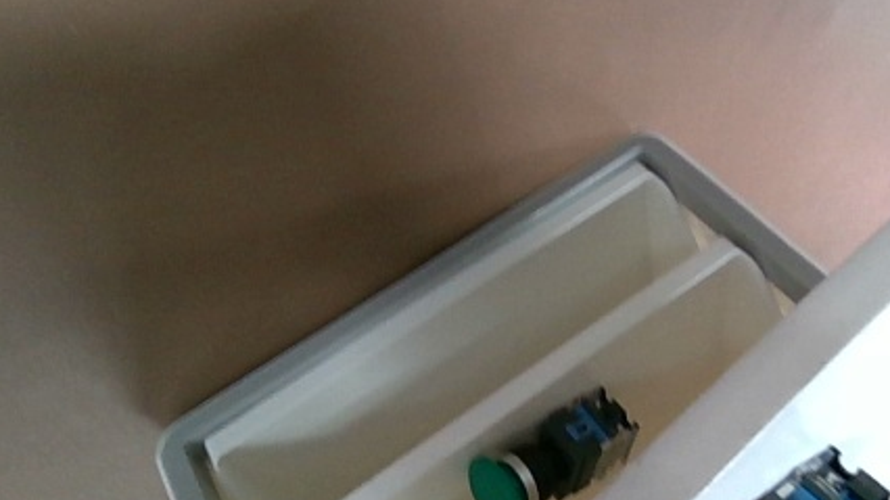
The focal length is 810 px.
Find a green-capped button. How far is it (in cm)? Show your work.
Position in the image: (544, 465)
Edges: (535, 432), (575, 494)
Apparent span = √((575 - 535)² + (494 - 432)²) = 74 px
Actual span ≈ 3.4 cm
Distance = focal length · actual span / apparent span = 810 · 3.4 / 74 = 37.2 cm
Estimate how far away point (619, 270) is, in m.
0.430
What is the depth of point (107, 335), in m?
0.314
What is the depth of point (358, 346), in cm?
37.9
